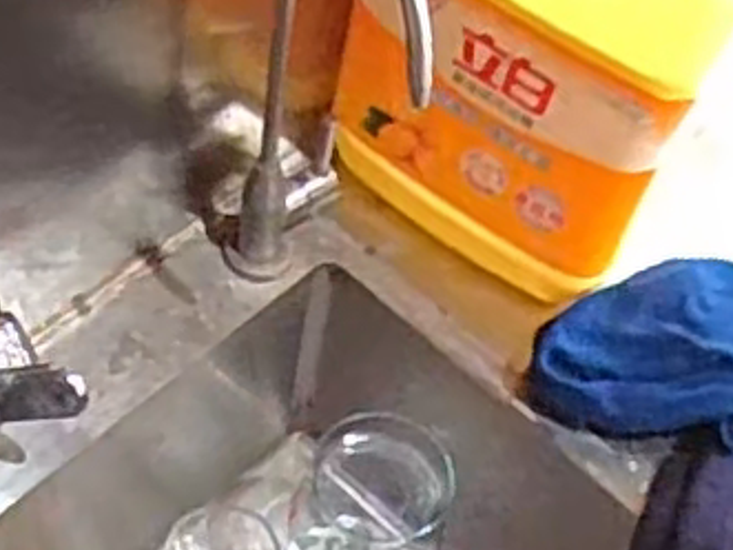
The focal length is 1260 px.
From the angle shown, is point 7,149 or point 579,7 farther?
point 7,149

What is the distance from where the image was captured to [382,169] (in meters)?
0.786

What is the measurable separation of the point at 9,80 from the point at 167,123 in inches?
6.59

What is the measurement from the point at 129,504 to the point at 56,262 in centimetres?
20.7

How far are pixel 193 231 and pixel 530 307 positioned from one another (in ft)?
0.683

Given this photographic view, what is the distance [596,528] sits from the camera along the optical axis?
33.29 inches

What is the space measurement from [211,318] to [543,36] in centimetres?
24.4

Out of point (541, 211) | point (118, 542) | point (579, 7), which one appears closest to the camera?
point (579, 7)

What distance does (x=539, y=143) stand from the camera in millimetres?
682

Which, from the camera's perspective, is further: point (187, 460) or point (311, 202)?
point (187, 460)

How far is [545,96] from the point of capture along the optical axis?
663 millimetres

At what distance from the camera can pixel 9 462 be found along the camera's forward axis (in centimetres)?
66.1

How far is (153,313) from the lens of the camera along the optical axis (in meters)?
0.729

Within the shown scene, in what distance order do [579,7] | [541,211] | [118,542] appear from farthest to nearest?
[118,542] > [541,211] > [579,7]

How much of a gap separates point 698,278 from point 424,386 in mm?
200

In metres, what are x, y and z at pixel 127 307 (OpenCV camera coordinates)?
(-0.140, 0.019, 0.728)

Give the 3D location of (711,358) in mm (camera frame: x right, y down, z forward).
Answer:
(187, 47, 709)

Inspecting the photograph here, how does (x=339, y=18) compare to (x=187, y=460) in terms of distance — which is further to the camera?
(x=187, y=460)

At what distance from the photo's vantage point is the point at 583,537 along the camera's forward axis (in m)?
0.848

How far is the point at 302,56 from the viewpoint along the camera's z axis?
756 mm

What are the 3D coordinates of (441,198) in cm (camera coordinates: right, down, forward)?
(4.2, -4.3, 75.6)

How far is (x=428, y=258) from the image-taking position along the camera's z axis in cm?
77.6

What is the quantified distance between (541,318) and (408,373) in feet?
0.446
